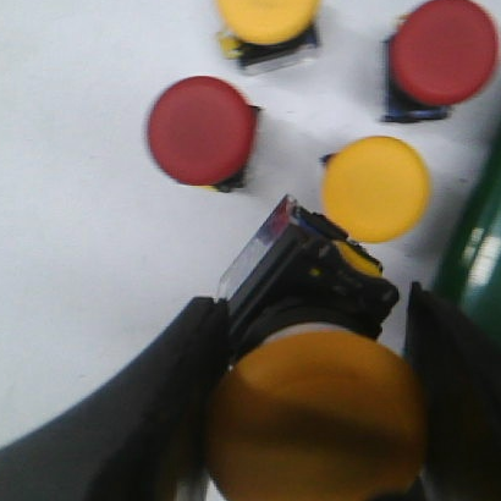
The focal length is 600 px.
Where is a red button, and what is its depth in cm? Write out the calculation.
Location: (445, 44)
Endpoints: (404, 91), (484, 11)
Size in pixels = √((484 - 404)² + (91 - 11)²) = 113 px
Physical size ≈ 3.9 cm
Distance = focal length · physical size / size in pixels = 600 · 3.9 / 113 = 20.7 cm
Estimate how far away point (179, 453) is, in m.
0.087
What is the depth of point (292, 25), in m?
0.210
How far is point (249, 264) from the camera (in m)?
0.139
